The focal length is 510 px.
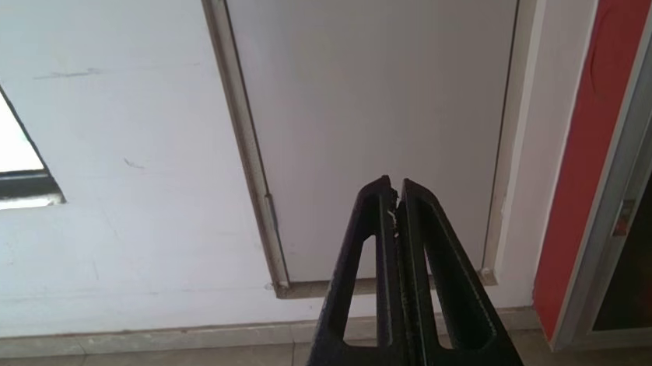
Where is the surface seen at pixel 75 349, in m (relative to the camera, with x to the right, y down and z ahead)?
(-0.721, 0.483, 1.482)

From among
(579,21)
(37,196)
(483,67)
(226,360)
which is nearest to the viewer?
(579,21)

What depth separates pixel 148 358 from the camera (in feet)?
4.76

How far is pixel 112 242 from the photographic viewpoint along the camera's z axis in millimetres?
1251

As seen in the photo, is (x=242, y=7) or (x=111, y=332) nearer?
(x=242, y=7)

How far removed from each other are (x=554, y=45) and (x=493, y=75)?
0.12 m

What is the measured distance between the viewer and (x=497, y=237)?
121.7 centimetres

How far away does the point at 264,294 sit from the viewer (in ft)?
4.42

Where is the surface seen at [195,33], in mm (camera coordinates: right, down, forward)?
(-226, -265, 928)

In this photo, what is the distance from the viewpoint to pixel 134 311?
1411 millimetres

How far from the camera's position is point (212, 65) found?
96.1 cm

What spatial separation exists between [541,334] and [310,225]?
718 millimetres

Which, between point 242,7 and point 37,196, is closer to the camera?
point 242,7

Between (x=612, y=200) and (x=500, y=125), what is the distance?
273mm

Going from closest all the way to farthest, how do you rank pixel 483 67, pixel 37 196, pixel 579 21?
pixel 579 21 → pixel 483 67 → pixel 37 196

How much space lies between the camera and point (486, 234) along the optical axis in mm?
1228

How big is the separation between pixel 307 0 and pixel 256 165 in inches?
14.72

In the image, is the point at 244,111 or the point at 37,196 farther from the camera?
the point at 37,196

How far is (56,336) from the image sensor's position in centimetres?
148.4

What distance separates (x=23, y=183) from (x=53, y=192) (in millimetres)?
84

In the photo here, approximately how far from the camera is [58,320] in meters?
1.45

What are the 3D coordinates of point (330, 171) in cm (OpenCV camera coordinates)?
(1.6, -2.8, 112.7)

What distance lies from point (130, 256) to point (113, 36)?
56.9 cm
